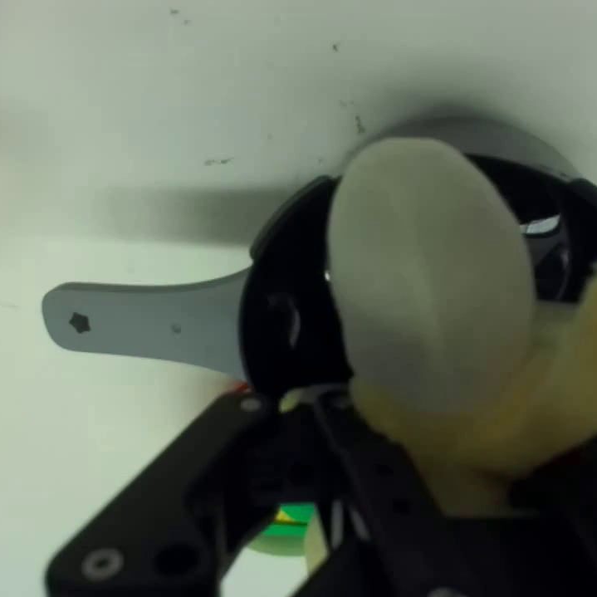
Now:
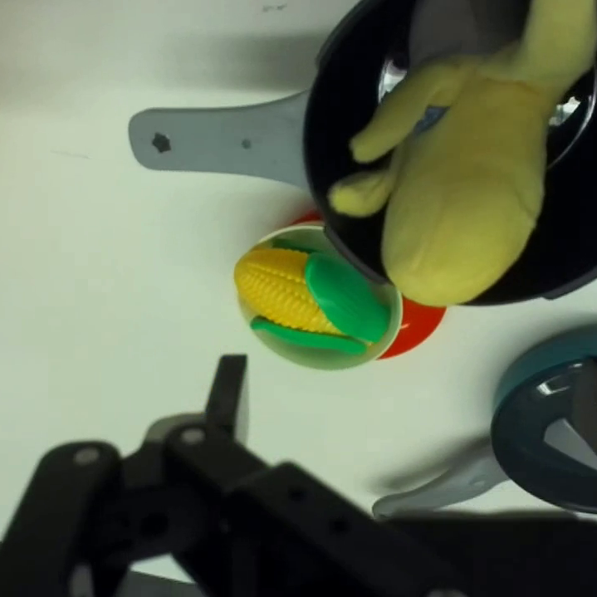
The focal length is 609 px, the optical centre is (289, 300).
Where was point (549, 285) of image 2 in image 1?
hidden
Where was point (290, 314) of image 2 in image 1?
hidden
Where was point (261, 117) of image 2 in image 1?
[193, 300]
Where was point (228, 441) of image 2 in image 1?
on the gripper
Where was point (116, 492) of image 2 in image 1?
on the gripper
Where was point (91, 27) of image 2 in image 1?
[18, 175]
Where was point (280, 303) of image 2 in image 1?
hidden
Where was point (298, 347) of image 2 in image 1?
hidden
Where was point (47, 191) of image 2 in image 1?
out of view
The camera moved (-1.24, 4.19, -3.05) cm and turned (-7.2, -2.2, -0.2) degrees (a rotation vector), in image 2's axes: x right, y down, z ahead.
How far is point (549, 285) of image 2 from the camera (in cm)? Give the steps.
In image 1: hidden, so can't triangulate
Depth ≈ 21.0 cm
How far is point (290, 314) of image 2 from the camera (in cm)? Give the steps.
In image 1: hidden, so can't triangulate
Depth ≈ 28.0 cm
